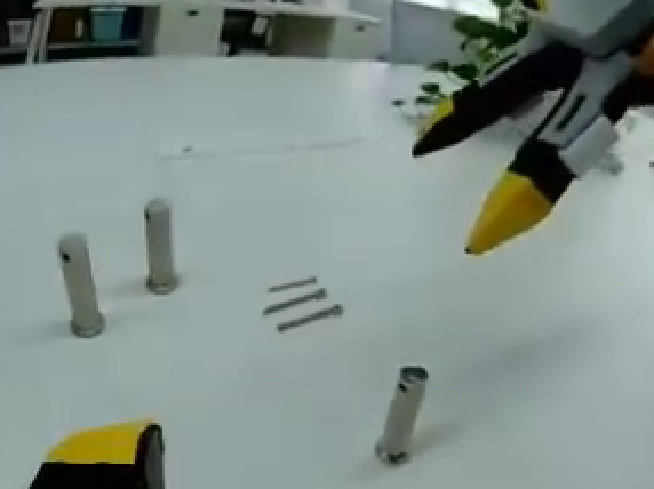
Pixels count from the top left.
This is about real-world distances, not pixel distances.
Query: Measure the straight-line distance from the point at (524, 85) to the point at (179, 14). No need to be exact.
Result: 2.79 m
Query: In terms of distance from the camera, does the point at (328, 423) exceed the point at (307, 225)?
Result: no
Query: How far away from the viewer does the point at (600, 71) sit? No need to be exact.
Result: 0.21 m
Query: I'd like the distance from the camera to the point at (307, 307). No need to be exact.
Result: 0.35 m
Query: What is the distance between the camera and the point at (225, 350)? No need to be exact.
Result: 0.30 m
Query: I need to know: is the point at (524, 85) nearer the camera than the point at (179, 14) is?
Result: yes
Query: What's the spatial distance between the point at (328, 423) and the point at (225, 350)? No need to be exact.
Result: 0.08 m
